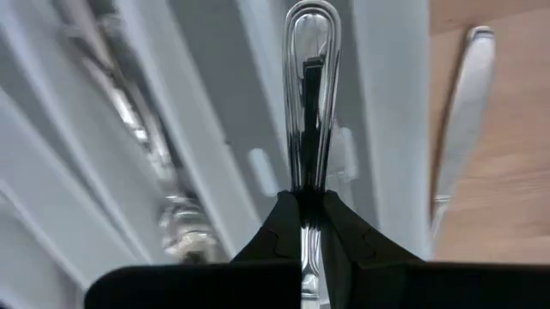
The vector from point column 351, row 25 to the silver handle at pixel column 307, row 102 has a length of 2.9 in.
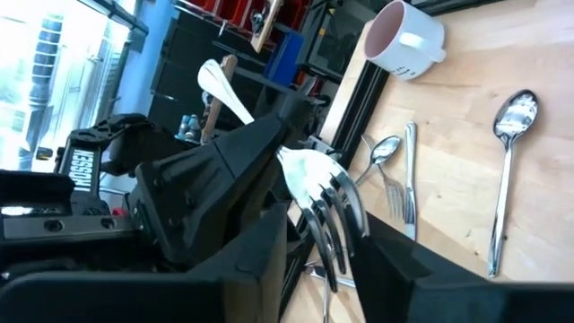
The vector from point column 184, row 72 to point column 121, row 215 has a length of 165.6 in.
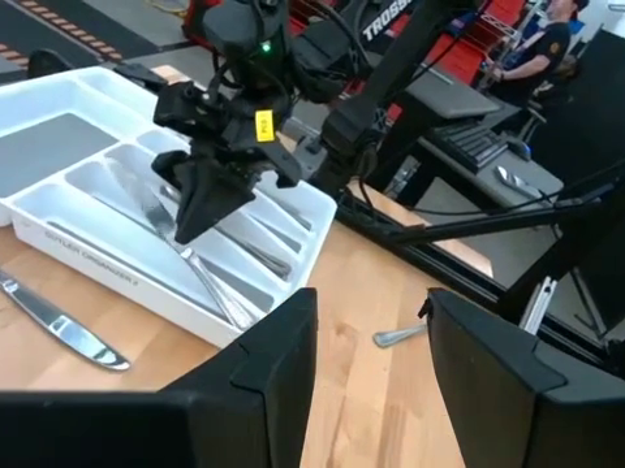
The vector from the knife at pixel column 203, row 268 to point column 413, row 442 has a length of 10.9 in.
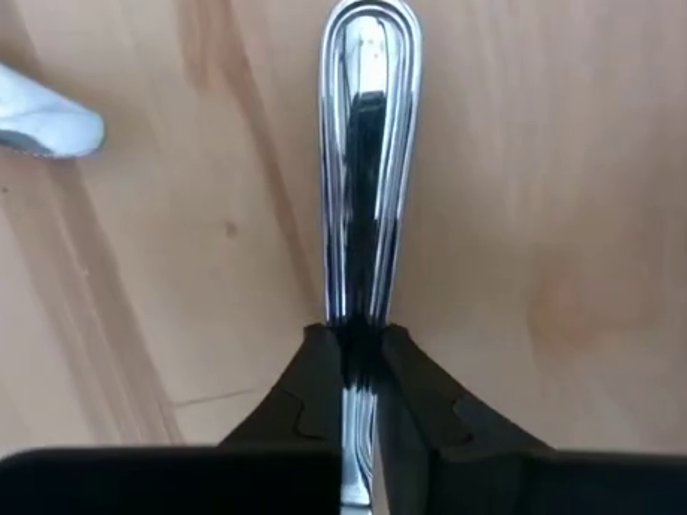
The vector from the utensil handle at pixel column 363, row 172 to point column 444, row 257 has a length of 1.0 in.
